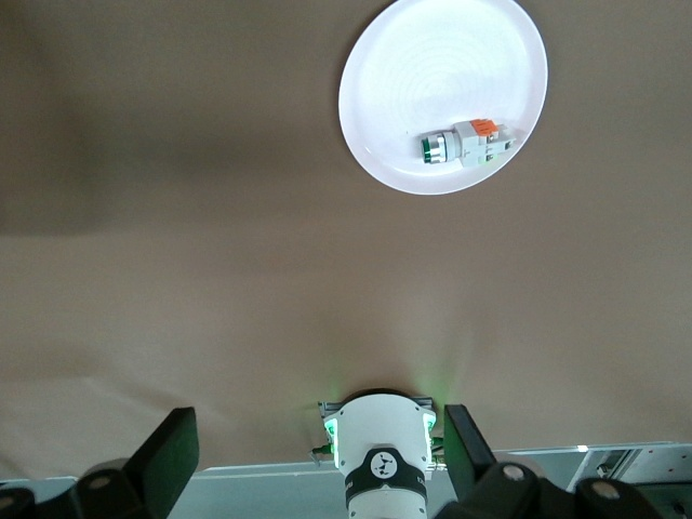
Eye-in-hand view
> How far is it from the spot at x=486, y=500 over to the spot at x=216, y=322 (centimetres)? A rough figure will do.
Just about 52 centimetres.
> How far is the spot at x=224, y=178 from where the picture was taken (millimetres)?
Estimated at 434 millimetres.
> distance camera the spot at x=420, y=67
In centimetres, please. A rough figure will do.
Estimated at 37 centimetres.
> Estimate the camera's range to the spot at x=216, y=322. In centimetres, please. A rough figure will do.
Maybe 57 centimetres.
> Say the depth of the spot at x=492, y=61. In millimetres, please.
About 365 millimetres.
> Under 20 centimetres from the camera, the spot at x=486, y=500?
yes
